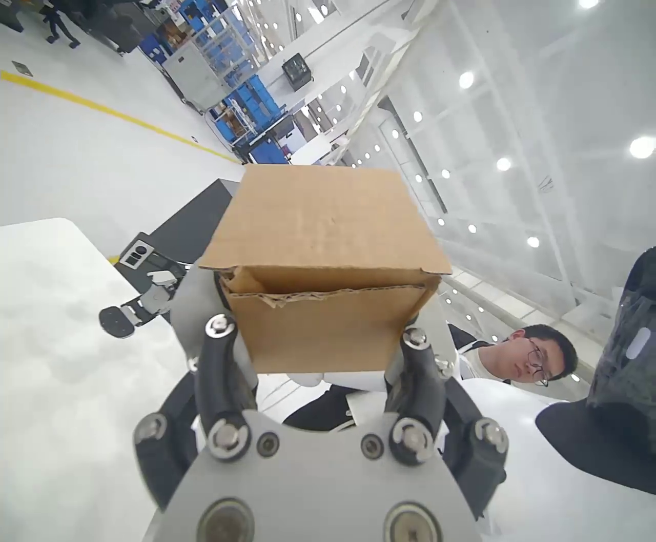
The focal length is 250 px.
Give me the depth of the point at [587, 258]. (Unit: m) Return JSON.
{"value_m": 5.855}
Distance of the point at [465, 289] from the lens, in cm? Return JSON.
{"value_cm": 796.4}
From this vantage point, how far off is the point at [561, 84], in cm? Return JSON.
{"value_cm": 465.9}
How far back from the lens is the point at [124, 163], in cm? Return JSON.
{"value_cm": 200.8}
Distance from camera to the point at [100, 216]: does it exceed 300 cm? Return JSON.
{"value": false}
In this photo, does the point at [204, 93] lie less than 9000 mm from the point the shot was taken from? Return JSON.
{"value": true}
